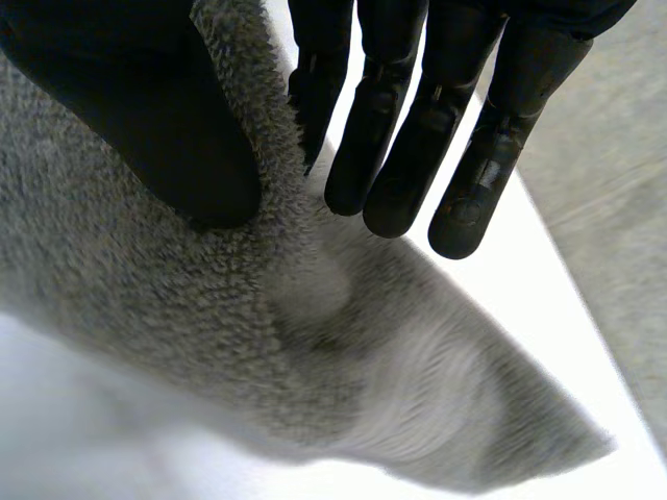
### Please tell me the depth of the spot at pixel (635, 344) as seen from the camera. (in millimetres)
I'd say 446 millimetres.

### From this vantage point, how far off is the spot at pixel (554, 303)? (in millimetres)
I'd say 401 millimetres.

### Give me the depth of the spot at pixel (647, 275). (in millimetres)
That's 451 millimetres.

### What's the 3D distance the spot at pixel (352, 184) to the spot at pixel (588, 405)? (in millimetres)
About 303 millimetres, straight-line.

### Find the distance between the spot at pixel (592, 128) and the camera. (in millimetres)
530 millimetres.

### Which is the more faraway one, the spot at pixel (352, 184) or the spot at pixel (519, 324)?
The spot at pixel (519, 324) is deeper.

